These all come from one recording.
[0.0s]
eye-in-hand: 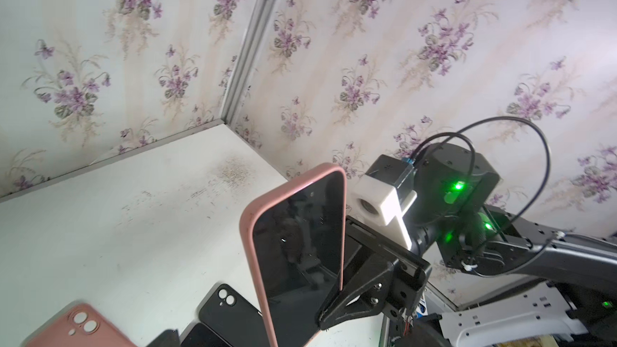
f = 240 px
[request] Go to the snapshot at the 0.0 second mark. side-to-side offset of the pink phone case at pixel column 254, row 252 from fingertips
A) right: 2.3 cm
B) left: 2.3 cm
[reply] B) left: 2.3 cm
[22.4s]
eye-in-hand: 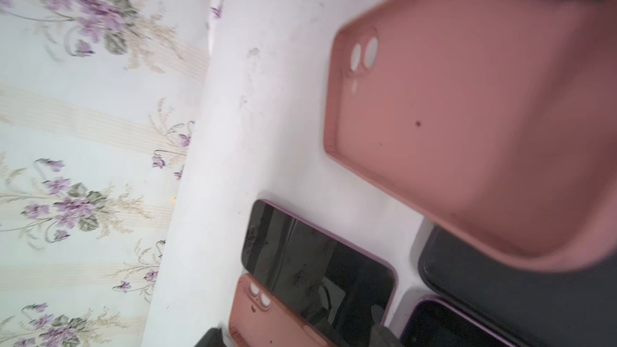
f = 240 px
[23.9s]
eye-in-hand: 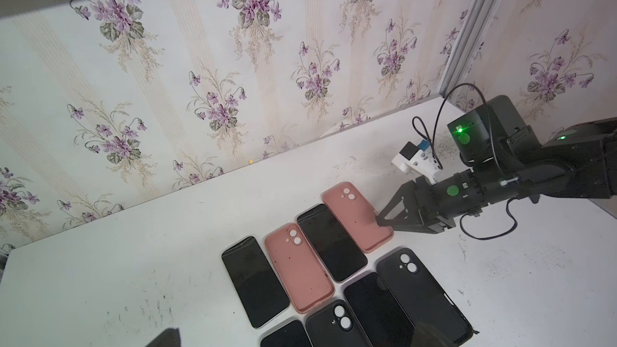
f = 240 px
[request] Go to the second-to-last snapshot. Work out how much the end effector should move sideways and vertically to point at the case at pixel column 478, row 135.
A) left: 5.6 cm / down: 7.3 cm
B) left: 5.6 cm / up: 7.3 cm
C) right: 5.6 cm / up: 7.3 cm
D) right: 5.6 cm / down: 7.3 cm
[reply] C) right: 5.6 cm / up: 7.3 cm
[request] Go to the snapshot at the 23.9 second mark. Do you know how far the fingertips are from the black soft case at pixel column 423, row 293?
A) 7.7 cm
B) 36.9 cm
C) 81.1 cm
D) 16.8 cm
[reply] B) 36.9 cm
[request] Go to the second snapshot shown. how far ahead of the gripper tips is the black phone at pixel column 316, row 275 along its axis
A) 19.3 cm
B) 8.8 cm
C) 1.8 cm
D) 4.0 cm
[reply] B) 8.8 cm
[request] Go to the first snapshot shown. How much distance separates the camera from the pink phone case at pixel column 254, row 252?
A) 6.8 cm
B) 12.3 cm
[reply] B) 12.3 cm
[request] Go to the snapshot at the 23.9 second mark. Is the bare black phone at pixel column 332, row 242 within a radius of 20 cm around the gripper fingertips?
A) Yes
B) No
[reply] B) No
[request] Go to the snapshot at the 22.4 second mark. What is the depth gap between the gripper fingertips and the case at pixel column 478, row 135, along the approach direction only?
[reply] 1.3 cm
